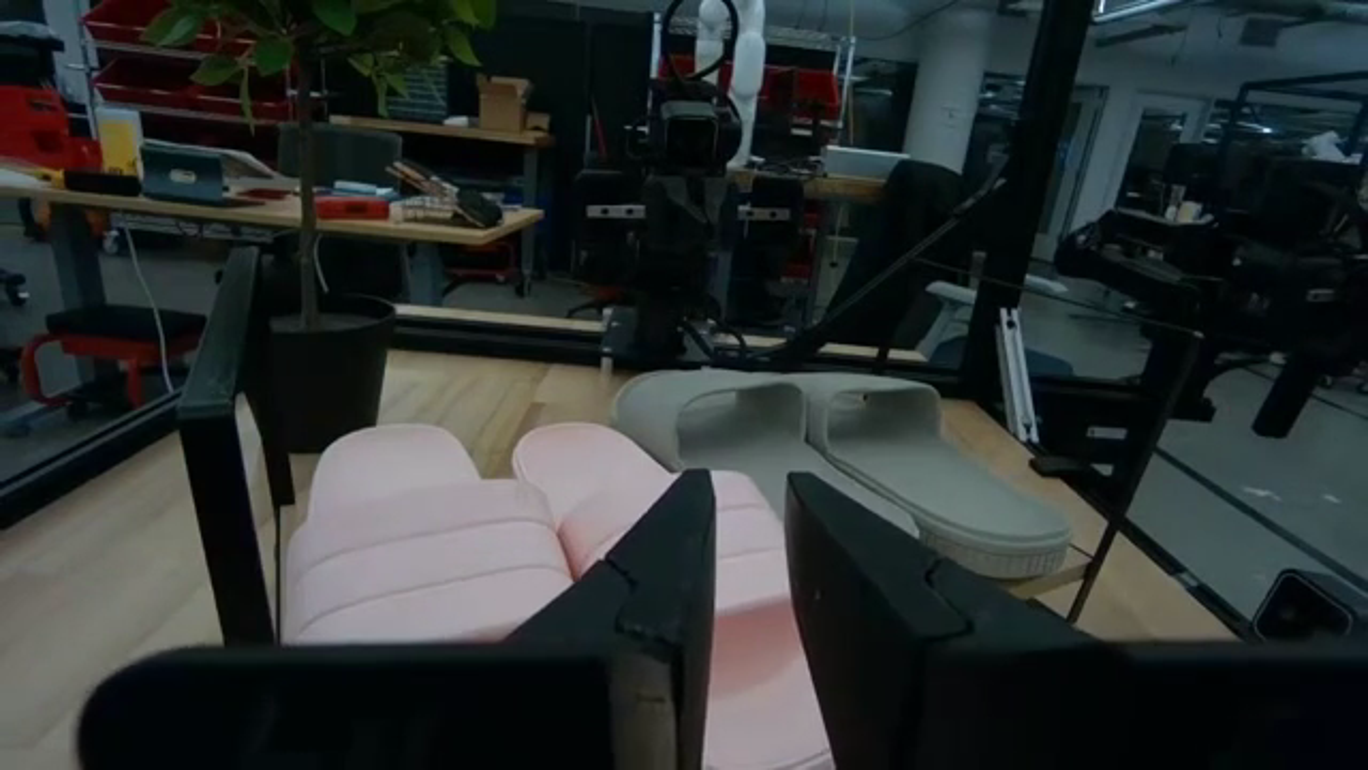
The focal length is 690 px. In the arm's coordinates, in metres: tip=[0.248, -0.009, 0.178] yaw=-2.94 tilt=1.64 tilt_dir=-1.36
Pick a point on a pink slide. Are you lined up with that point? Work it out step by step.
Pink slide: pixel (601, 480)
Going straight down, the gripper lands: below the image
Offset right in the image ≈ -0.044 m
Offset up in the image ≈ 0.220 m
Image right, in the arm's axes = (cos(yaw), sin(yaw)) = (cos(-2.94), sin(-2.94)) = (-0.980, -0.200)
Image up, in the arm's axes = (-sin(yaw), cos(yaw)) = (0.200, -0.980)
Move = offset right * image right + offset up * image up = -0.044 * (-0.980, -0.200) + 0.220 * (0.200, -0.980) = (0.087, -0.207) m
New position = tip + move = (0.248, -0.009) + (0.087, -0.207) = (0.335, -0.216) m
Distance to move = sqrt(0.087^2 + (-0.207)^2) = 0.225 m
Lined up (within 0.02 m)? 0.225 >= 0.02, so no
